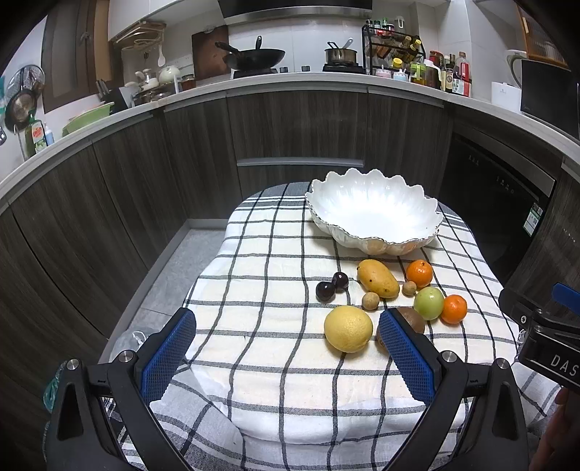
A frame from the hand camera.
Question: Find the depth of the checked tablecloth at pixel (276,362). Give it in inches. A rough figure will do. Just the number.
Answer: 10

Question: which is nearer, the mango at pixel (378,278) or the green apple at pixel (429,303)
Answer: green apple

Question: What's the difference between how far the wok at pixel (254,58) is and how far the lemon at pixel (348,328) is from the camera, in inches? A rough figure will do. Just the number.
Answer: 22

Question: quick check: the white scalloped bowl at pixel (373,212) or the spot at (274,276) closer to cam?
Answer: spot at (274,276)

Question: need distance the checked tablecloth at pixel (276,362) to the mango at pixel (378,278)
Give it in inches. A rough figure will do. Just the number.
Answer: 7

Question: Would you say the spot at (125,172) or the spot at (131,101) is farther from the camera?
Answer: spot at (131,101)

